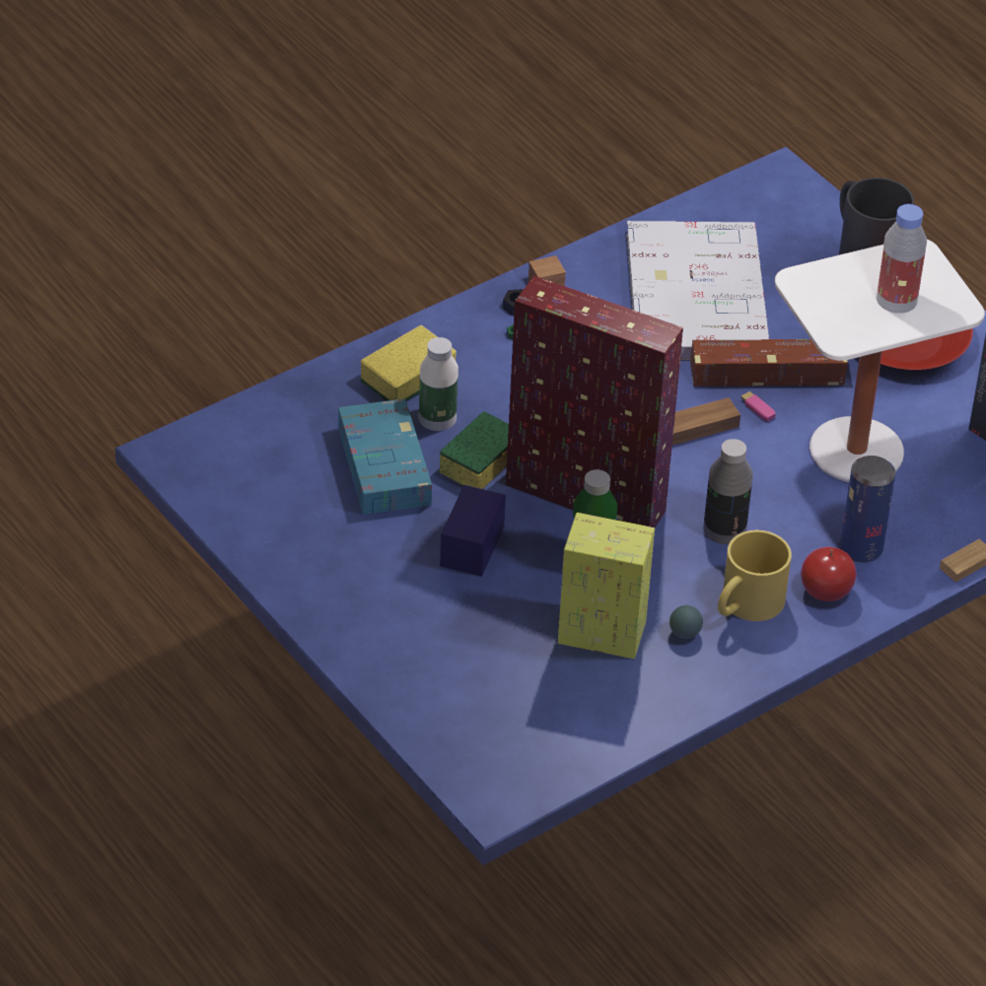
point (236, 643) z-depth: 4.89 meters
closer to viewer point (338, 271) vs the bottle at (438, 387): The bottle at (438, 387)
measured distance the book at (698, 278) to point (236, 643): 0.90 meters
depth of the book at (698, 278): 4.49 meters
